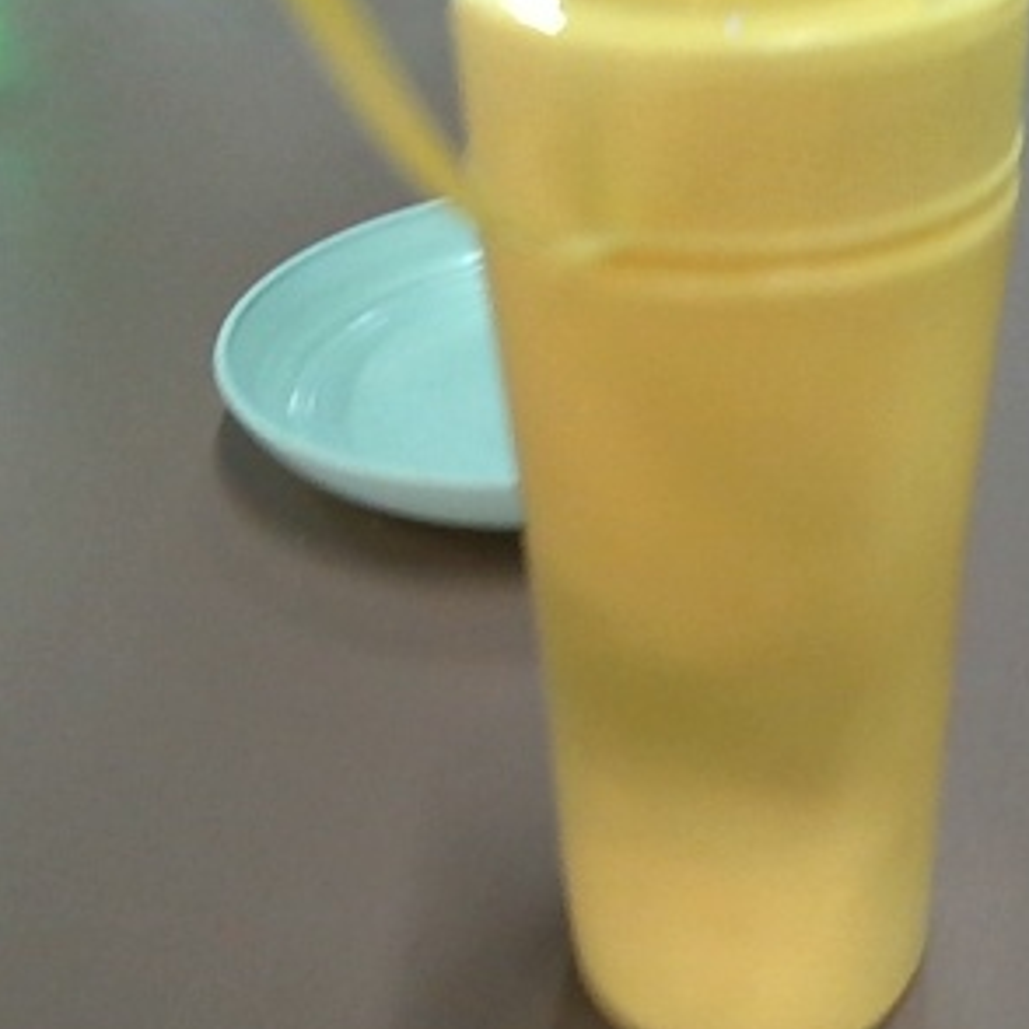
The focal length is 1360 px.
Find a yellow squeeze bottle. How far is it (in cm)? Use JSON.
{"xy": [743, 71], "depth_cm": 12.4}
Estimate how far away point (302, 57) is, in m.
0.70
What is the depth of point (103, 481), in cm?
38.4
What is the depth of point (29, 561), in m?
0.35
